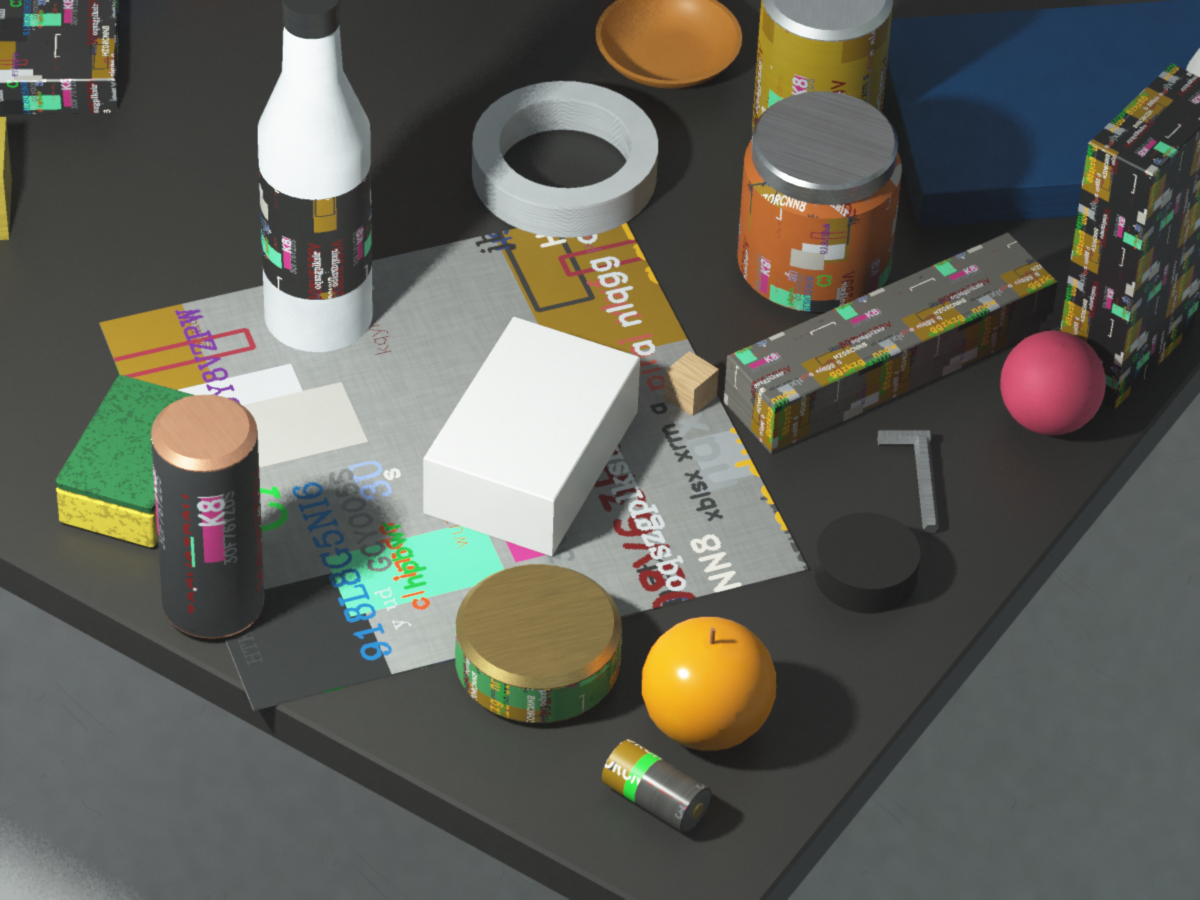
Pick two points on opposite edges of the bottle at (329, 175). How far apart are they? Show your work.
Actual span ~ 5.9 cm
Edge pixels: (259, 176), (370, 175)
Span in pixels = sqrt((370 - 259)**2 + (176 - 175)**2) = 111 px
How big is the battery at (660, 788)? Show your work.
Actual span ~ 5.5 cm
Edge pixels: (609, 756), (702, 814)
Span in pixels = sqrt((702 - 609)**2 + (814 - 756)**2) = 110 px
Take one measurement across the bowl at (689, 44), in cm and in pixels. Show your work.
Actual span ~ 8.4 cm
Edge pixels: (598, 44), (741, 44)
Span in pixels = 741 - 598 = 143 px
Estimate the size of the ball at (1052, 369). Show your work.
Actual span ~ 5.6 cm
Edge pixels: (1052, 331), (1052, 435)
Span in pixels = 435 - 331 = 104 px
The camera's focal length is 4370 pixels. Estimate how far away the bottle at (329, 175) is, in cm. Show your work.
Depth = focal length * actual span / span in pixels = 4370 * 5.9 / 111 = 232.3 cm
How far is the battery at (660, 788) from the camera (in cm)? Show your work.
Depth = focal length * actual span / span in pixels = 4370 * 5.5 / 110 = 218.5 cm
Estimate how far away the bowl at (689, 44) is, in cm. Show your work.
Depth = focal length * actual span / span in pixels = 4370 * 8.4 / 143 = 256.7 cm
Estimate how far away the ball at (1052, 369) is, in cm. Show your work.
Depth = focal length * actual span / span in pixels = 4370 * 5.6 / 104 = 235.3 cm
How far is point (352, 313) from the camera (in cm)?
239.7
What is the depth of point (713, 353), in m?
2.418
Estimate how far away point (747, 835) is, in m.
2.183
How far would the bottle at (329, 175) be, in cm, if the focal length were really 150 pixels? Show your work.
Depth = focal length * actual span / span in pixels = 150 * 5.9 / 111 = 8.0 cm
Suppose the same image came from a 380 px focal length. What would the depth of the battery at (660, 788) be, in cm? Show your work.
Depth = focal length * actual span / span in pixels = 380 * 5.5 / 110 = 19.0 cm
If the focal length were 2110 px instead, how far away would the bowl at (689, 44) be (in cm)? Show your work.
Depth = focal length * actual span / span in pixels = 2110 * 8.4 / 143 = 123.9 cm
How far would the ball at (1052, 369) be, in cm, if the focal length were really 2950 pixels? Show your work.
Depth = focal length * actual span / span in pixels = 2950 * 5.6 / 104 = 158.8 cm
